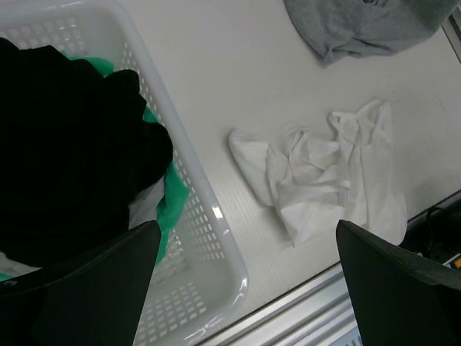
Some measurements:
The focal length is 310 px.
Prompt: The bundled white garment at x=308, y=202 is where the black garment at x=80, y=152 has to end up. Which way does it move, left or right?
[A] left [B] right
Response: [B] right

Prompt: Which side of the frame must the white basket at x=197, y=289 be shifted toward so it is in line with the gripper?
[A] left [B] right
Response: [B] right

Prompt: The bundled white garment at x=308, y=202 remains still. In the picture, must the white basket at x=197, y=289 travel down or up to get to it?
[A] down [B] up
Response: [B] up

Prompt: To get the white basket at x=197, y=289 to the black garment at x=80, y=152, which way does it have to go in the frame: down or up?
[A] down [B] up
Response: [B] up

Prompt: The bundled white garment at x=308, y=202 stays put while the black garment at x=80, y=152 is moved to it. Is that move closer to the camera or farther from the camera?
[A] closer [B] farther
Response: [B] farther

